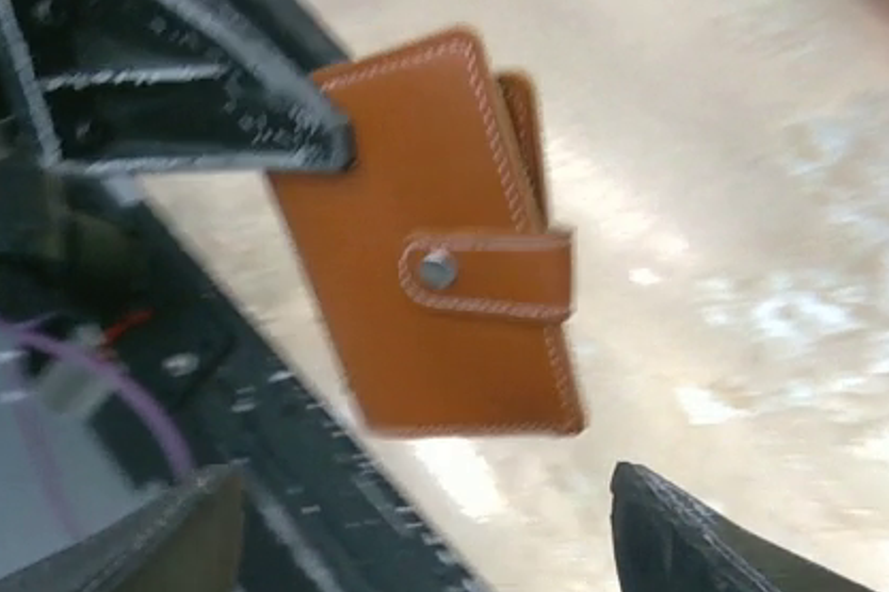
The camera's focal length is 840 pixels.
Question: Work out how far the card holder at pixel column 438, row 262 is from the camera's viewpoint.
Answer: approximately 8.1 inches

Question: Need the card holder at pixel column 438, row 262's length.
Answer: approximately 3.9 inches

